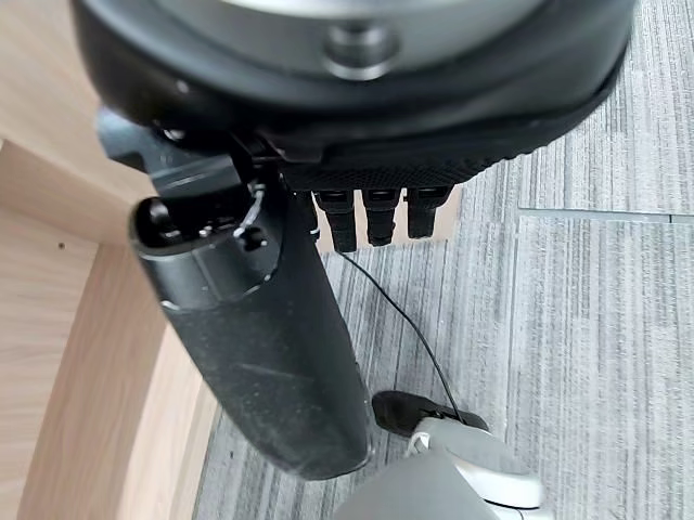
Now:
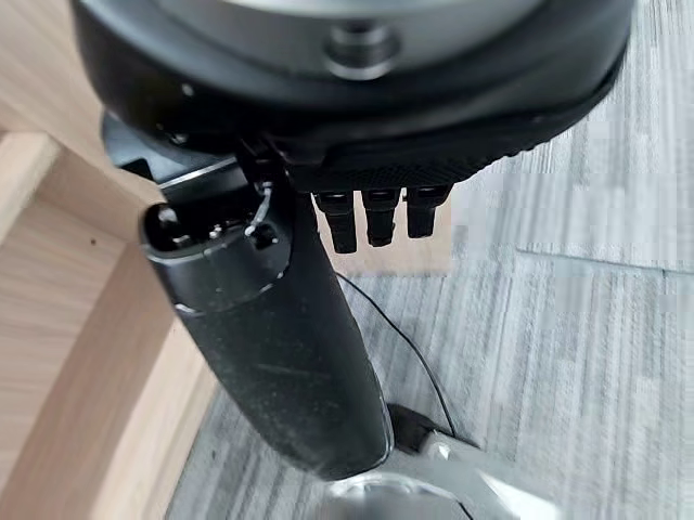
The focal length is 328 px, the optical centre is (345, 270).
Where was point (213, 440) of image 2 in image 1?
[228, 440]
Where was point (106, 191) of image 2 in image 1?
[68, 192]
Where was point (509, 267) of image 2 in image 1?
[512, 227]
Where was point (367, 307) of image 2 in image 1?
[368, 285]
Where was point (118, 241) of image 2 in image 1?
[90, 243]
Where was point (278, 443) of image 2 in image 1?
on the gripper
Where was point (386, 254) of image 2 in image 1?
hidden
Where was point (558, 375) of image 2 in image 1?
[573, 333]
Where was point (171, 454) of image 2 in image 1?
[186, 460]
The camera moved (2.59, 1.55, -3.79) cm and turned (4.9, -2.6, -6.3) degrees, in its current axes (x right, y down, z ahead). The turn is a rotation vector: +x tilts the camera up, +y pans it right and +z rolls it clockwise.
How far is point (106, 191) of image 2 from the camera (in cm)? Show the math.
Same point in image 1: (68, 192)
Lens distortion: small
With the camera's turn undone = (68, 192) rotated by (-4.9, 2.6, 6.3) degrees = (106, 196)
Shift in y = 196 - 191 = 5 px, too small to triangulate
Depth by eye ≈ 44.5 cm
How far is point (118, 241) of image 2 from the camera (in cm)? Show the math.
Same point in image 1: (90, 243)
Lens distortion: small
With the camera's turn undone = (90, 243) rotated by (-4.9, 2.6, 6.3) degrees = (117, 246)
Shift in y = 246 - 241 = 5 px, too small to triangulate
Depth by eye ≈ 74.2 cm
